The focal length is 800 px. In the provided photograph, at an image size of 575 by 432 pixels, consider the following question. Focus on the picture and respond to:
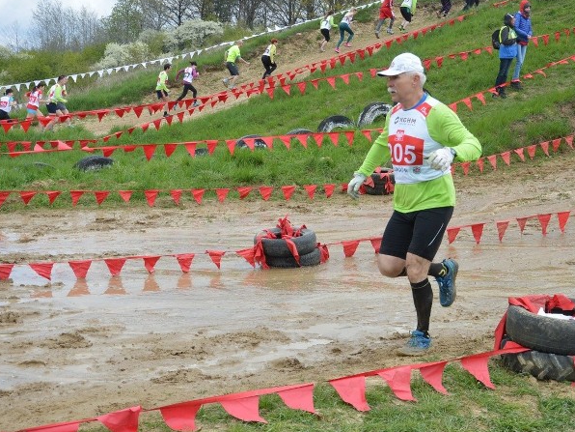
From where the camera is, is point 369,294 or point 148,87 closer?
point 369,294

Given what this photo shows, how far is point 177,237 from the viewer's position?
1212 cm

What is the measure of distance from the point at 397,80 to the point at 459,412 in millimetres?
2577

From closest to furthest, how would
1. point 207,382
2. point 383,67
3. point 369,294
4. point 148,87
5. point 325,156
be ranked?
point 207,382 < point 369,294 < point 325,156 < point 383,67 < point 148,87

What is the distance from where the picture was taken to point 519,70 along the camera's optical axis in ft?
66.3

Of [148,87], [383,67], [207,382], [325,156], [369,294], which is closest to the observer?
[207,382]

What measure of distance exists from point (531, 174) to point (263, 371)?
36.6 ft

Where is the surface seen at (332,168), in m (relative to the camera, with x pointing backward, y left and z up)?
(-16.60, -0.93, 0.98)

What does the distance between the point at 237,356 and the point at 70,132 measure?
1845cm

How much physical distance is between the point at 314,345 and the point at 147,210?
8.12 m

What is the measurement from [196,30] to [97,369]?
46.5 metres

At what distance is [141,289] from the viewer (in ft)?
28.9

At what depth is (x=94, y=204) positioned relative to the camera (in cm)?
1477

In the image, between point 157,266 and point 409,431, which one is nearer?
point 409,431

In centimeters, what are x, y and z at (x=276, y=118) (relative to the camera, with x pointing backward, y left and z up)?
(-2260, 31, 274)

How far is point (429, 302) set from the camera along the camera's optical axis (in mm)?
6562

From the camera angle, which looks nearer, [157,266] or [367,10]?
[157,266]

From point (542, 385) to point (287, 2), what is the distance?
6284 centimetres

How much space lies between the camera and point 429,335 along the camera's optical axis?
22.4 feet

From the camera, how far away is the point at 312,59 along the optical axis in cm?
3146

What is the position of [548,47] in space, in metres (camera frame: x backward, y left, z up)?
(-22.75, -7.52, 4.84)

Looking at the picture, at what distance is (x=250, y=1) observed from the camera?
6581 centimetres

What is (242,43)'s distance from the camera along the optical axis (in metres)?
35.2
